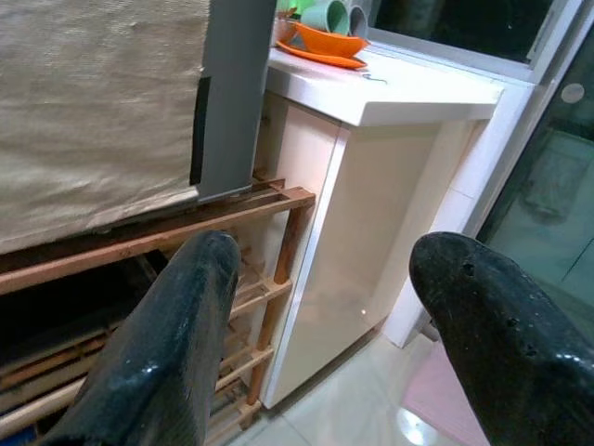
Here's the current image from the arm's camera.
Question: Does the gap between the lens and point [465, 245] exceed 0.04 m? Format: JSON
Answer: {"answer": true}

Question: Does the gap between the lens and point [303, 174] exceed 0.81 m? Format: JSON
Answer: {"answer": false}

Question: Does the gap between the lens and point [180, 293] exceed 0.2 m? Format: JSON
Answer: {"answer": false}

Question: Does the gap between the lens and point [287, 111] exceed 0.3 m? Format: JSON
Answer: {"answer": true}

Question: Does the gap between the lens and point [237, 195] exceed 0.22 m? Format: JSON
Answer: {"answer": true}

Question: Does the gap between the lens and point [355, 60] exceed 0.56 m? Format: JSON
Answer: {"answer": true}

